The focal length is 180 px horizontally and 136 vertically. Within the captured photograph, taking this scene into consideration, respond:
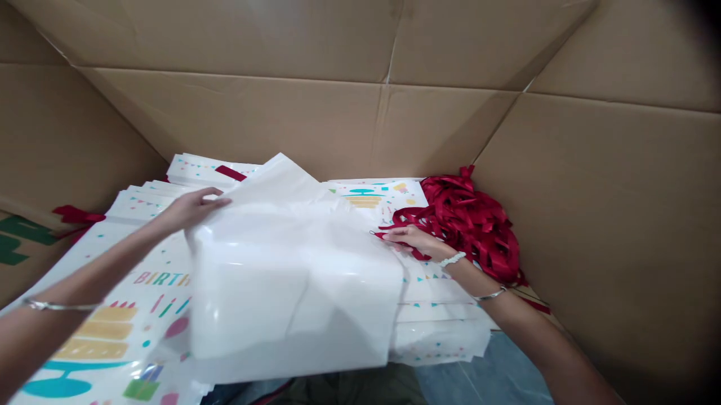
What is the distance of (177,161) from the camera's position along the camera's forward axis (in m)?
0.56

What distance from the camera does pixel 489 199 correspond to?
0.52m

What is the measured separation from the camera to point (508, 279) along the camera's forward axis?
1.287ft

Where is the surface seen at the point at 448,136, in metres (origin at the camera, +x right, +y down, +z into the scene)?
(0.285, -0.284, 0.562)

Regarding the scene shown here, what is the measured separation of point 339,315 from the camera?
0.29 metres

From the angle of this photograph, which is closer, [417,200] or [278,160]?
[278,160]

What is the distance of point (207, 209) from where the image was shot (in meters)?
0.32

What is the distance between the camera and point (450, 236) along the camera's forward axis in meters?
0.48

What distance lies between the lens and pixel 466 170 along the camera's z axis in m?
0.65

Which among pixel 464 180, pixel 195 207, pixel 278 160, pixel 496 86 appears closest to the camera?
pixel 195 207

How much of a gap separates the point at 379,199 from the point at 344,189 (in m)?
0.15

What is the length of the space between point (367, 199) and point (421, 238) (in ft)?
1.04

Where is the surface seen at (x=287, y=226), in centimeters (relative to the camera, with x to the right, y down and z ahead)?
(-15.9, 6.6, 39.5)

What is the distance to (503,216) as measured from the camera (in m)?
0.48

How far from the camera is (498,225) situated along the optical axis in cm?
50.1

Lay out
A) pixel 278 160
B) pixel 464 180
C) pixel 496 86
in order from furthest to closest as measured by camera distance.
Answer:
1. pixel 464 180
2. pixel 496 86
3. pixel 278 160

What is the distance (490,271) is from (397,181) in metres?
0.47

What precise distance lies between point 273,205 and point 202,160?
1.333 ft

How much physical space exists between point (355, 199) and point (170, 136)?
62.5cm

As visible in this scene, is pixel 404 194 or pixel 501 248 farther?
pixel 404 194

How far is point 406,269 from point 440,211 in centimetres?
26.2

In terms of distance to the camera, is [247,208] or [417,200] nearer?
[247,208]

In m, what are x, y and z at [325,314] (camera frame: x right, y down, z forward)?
(-0.053, 0.239, 0.285)
